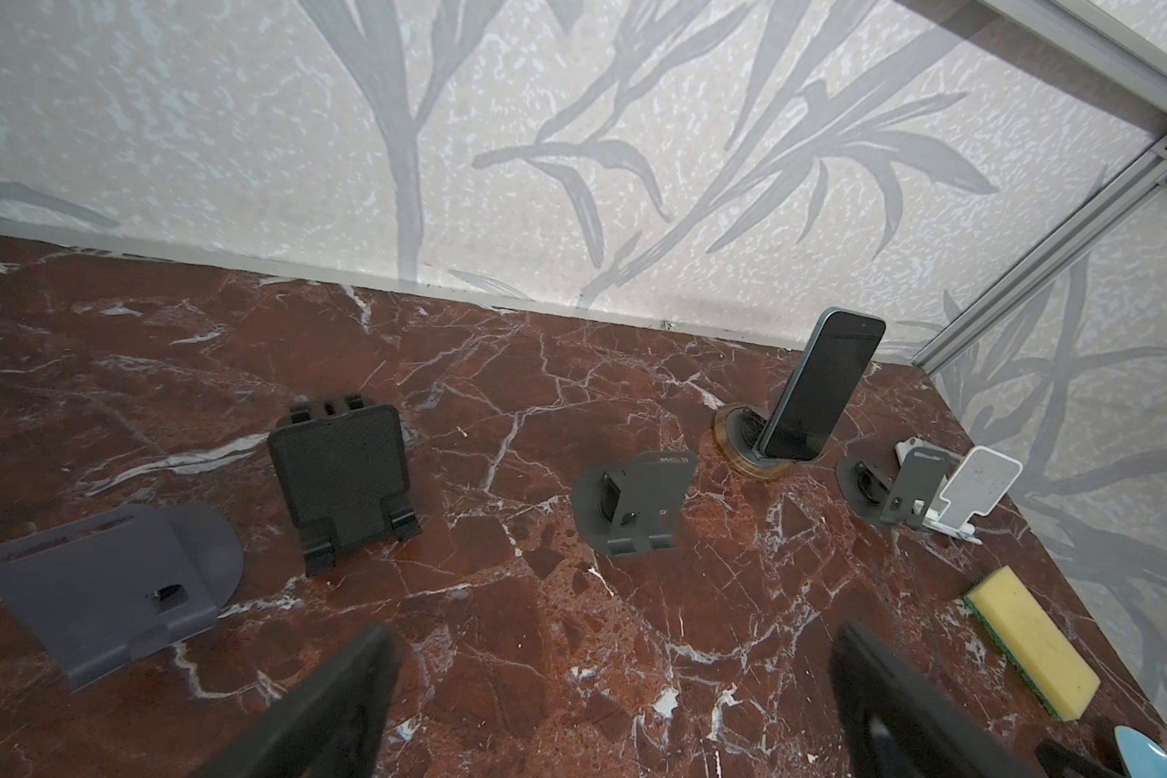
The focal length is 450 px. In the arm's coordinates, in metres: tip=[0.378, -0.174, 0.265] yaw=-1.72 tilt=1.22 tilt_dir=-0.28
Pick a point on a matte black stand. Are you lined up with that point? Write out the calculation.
Matte black stand: at (335, 447)
Spot straight below the gripper: (474, 771)
Error right in the picture ≈ -0.118 m
Error up in the picture ≈ 0.137 m
Picture right, in the arm's axes = (cos(yaw), sin(yaw)) = (cos(-1.72), sin(-1.72)) = (-0.149, -0.989)
Picture up, in the arm's axes = (-sin(yaw), cos(yaw)) = (0.989, -0.149)
Move = error right × picture right + error up × picture up = -0.118 × (-0.149, -0.989) + 0.137 × (0.989, -0.149) = (0.153, 0.096) m
Goal = tip + move = (0.378, -0.174) + (0.153, 0.096) = (0.531, -0.078) m
Length of the move = √(0.153² + 0.096²) = 0.181 m
Lined up (within 0.02 m)? 0.181 ≥ 0.02, so no
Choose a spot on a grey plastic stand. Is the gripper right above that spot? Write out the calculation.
Grey plastic stand: at (114, 585)
Spot straight below the gripper: (474, 771)
Error right in the picture ≈ -0.191 m
Error up in the picture ≈ 0.062 m
Picture right, in the arm's axes = (cos(yaw), sin(yaw)) = (cos(-1.72), sin(-1.72)) = (-0.149, -0.989)
Picture up, in the arm's axes = (-sin(yaw), cos(yaw)) = (0.989, -0.149)
Move = error right × picture right + error up × picture up = -0.191 × (-0.149, -0.989) + 0.062 × (0.989, -0.149) = (0.090, 0.180) m
Goal = tip + move = (0.378, -0.174) + (0.090, 0.180) = (0.468, 0.006) m
Length of the move = √(0.090² + 0.180²) = 0.201 m
Lined up (within 0.02 m)? 0.201 ≥ 0.02, so no
